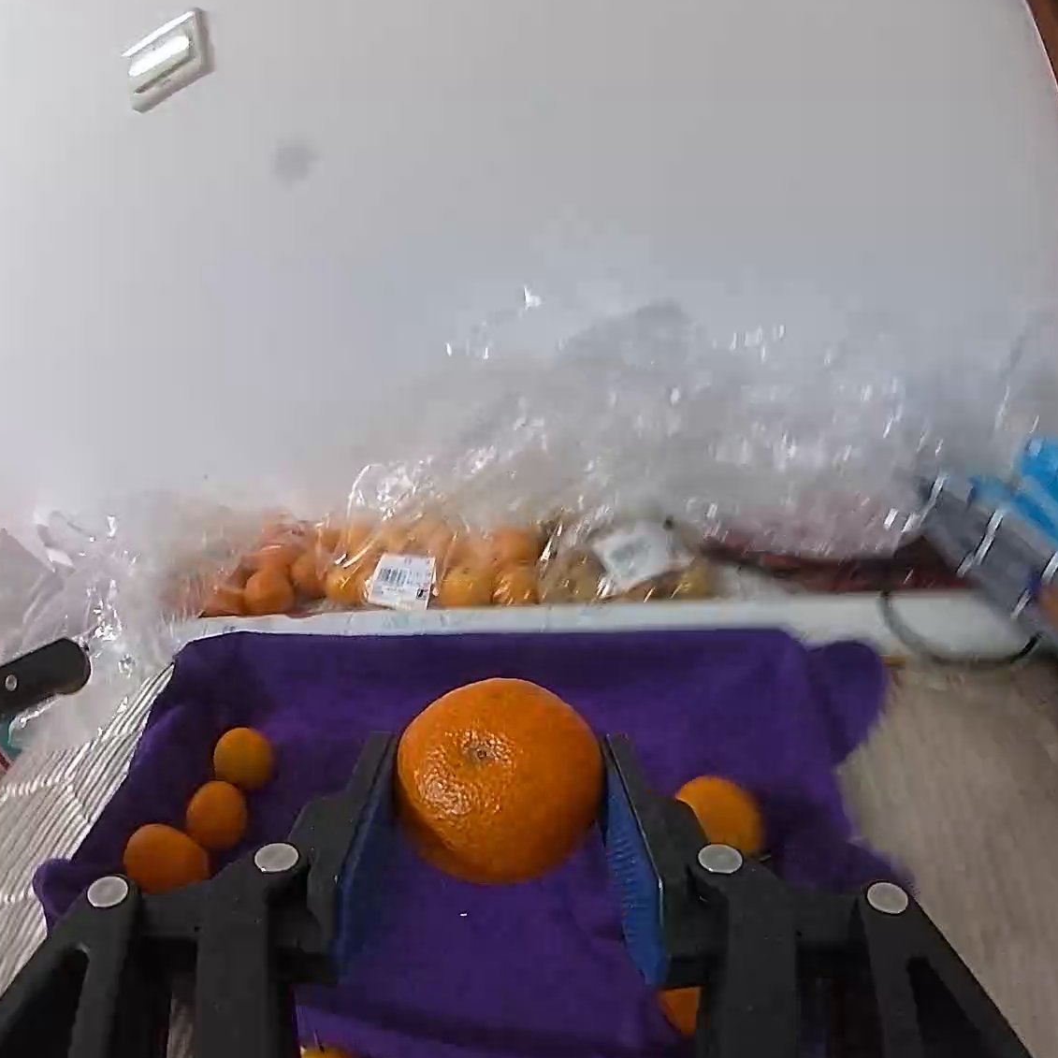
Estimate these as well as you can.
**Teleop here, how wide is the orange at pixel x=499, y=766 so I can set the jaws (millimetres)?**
About 39 mm.

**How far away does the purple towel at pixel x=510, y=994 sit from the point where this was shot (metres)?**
About 0.169 m.

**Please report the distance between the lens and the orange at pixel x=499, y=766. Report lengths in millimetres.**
About 99 mm.

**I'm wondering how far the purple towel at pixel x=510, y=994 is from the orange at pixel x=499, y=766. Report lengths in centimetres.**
About 13.0 cm.

